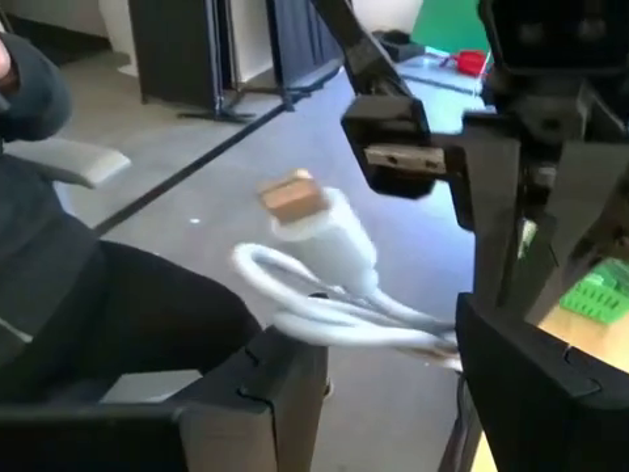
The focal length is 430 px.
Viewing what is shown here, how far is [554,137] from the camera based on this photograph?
15.3 cm

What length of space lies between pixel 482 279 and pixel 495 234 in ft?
0.058

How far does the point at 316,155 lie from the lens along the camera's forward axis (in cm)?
222.2

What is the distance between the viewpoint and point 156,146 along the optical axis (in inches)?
90.97

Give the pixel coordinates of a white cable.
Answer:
(337, 282)

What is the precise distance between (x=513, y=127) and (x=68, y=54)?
12.919 feet

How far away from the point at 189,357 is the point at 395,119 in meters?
0.667

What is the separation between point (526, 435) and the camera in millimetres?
67

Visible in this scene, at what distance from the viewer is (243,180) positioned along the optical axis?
206.1 centimetres

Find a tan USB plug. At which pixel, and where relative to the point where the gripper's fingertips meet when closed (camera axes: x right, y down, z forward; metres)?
[287, 197], offset (-0.027, -0.026, -0.023)

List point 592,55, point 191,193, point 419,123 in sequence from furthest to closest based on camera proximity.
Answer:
point 191,193
point 419,123
point 592,55

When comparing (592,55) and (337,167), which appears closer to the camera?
(592,55)

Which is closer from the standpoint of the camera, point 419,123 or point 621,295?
point 419,123

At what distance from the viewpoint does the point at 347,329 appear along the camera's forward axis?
0.088 meters

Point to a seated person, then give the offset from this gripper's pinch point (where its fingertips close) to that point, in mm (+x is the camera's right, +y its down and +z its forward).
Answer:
(9,261), offset (-384, 12, 435)

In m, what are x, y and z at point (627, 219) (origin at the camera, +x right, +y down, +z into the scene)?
(0.113, -0.006, 0.142)

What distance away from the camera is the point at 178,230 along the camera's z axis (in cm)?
180.3

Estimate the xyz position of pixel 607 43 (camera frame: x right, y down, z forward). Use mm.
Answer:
(100, -66, 134)

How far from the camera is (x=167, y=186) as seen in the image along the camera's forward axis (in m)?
2.031

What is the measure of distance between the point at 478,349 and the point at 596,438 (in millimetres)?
36
